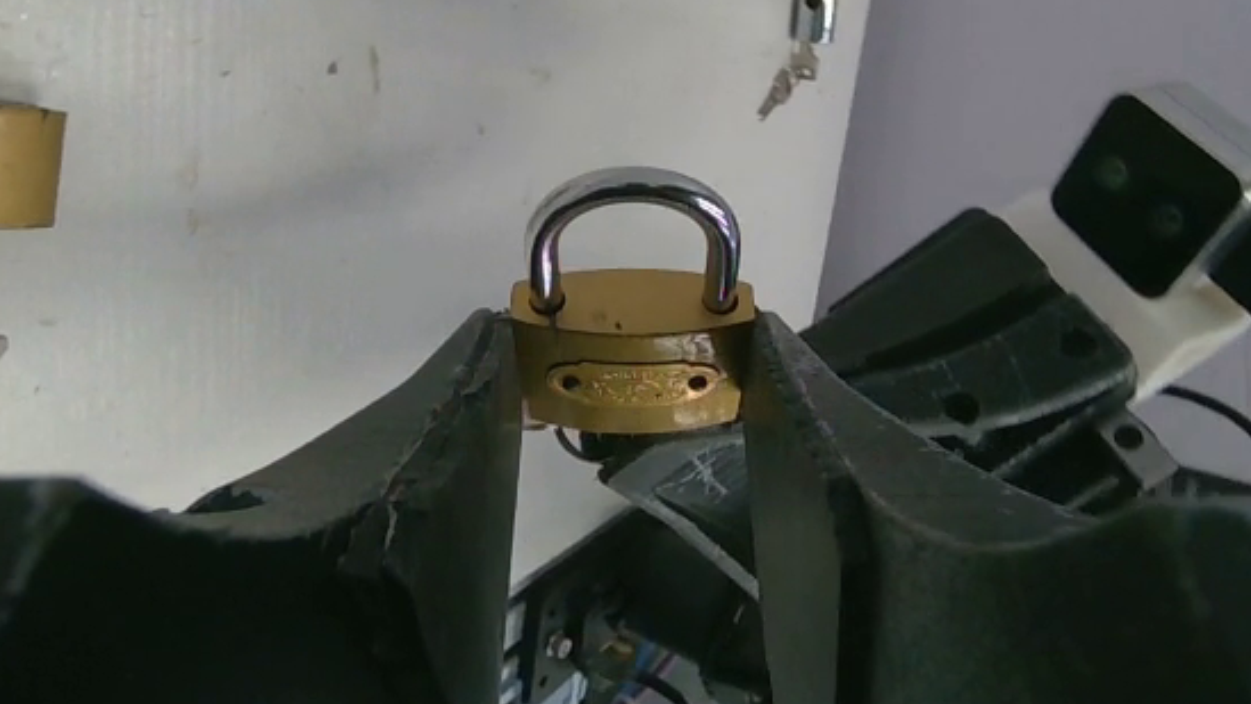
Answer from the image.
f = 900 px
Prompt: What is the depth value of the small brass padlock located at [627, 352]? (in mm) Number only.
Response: 129

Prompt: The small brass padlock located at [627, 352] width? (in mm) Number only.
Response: 37

